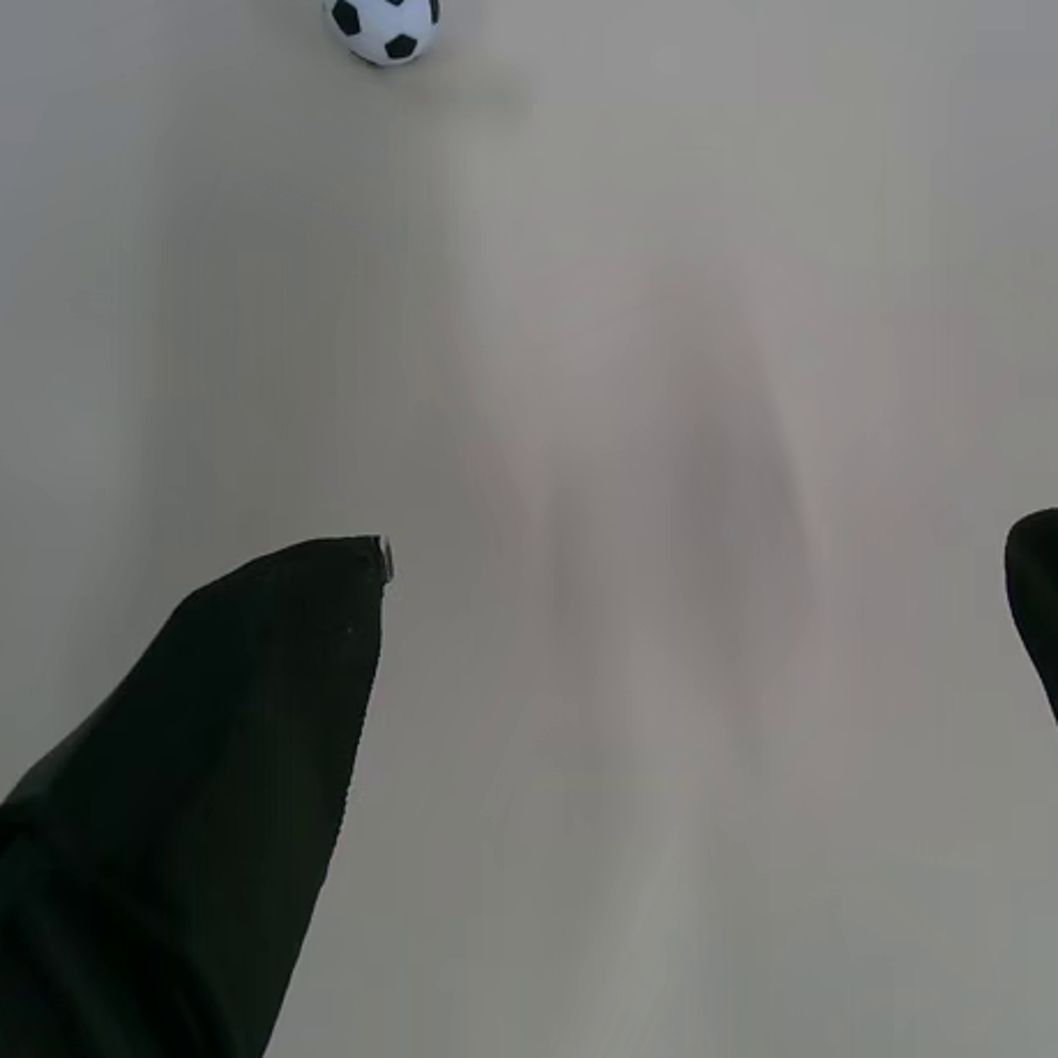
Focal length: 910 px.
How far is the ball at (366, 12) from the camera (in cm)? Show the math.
Actual size ~ 2.1 cm
Endpoints: (326, 12), (439, 12)
Apparent size = 439 - 326 = 113 px
Distance = focal length * actual size / apparent size = 910 * 2.1 / 113 = 16.9 cm
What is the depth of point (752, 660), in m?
0.161
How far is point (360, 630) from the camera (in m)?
0.092
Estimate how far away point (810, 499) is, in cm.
17.5
